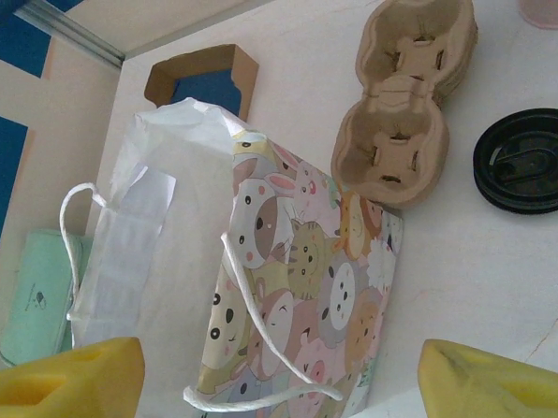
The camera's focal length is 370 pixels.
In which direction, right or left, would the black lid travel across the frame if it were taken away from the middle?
right
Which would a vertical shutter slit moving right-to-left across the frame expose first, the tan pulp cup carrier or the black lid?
the black lid
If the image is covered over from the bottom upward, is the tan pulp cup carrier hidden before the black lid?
no
